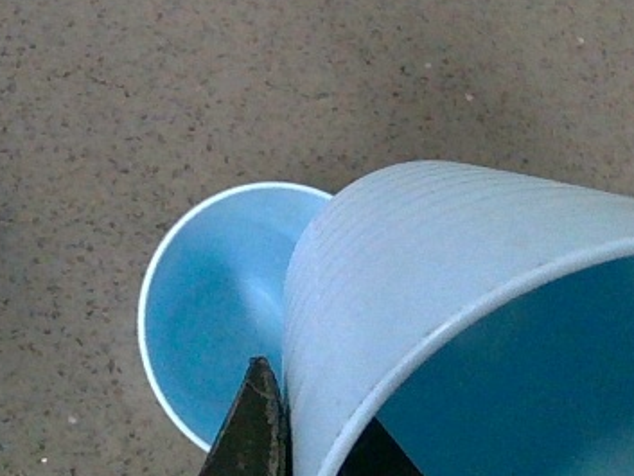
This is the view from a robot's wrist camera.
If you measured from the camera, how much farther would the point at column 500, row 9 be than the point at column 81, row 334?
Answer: 96 mm more distance.
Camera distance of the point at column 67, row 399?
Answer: It's 241 mm away.
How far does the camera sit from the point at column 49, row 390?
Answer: 240 mm from the camera.
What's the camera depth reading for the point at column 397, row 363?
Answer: Looks like 72 mm.
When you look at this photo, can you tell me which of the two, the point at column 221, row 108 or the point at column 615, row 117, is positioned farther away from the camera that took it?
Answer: That would be the point at column 615, row 117.
